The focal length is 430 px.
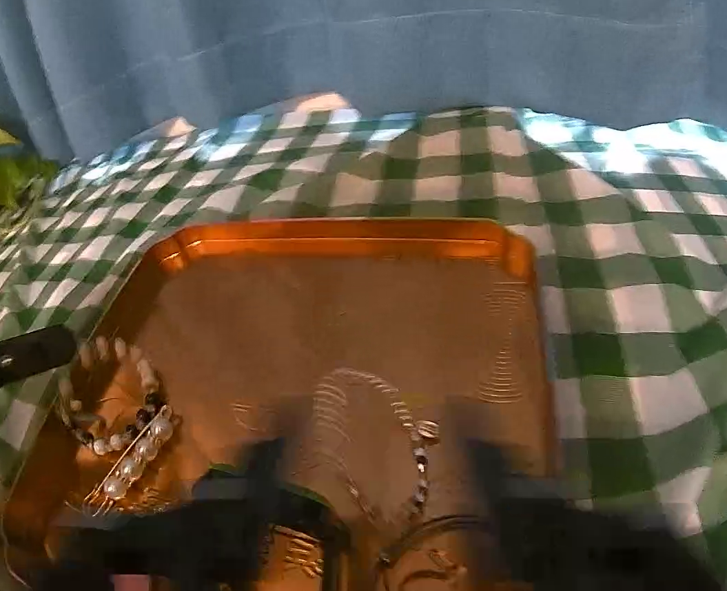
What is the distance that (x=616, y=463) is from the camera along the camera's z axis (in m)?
0.137

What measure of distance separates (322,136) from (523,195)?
22.2 cm

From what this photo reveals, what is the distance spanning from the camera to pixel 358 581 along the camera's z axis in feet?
0.413

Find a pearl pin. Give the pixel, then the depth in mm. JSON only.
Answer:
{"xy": [142, 454], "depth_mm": 173}

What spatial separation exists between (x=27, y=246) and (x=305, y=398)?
16.10 inches

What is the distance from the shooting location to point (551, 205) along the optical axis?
0.851 feet

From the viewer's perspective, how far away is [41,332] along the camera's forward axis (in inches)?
5.71

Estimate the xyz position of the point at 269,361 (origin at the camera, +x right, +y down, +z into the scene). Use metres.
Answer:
(-0.048, 0.034, 0.212)

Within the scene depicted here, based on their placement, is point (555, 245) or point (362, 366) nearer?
point (362, 366)

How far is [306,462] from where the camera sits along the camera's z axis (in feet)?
0.552

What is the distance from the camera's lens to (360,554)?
13.4cm

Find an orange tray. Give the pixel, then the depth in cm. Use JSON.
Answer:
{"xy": [352, 237], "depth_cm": 25.9}

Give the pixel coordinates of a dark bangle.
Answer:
[304, 589]

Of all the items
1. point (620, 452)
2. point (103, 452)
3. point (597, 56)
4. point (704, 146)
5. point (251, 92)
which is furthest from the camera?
point (251, 92)

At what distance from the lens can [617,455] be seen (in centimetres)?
14.0

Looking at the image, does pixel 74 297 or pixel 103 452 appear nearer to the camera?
pixel 103 452

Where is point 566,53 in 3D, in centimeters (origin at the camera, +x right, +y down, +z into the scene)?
(16.2, -19.7, 27.3)

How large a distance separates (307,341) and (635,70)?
329 mm

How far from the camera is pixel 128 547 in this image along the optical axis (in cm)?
6.4

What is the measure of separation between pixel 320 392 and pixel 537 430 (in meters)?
0.099
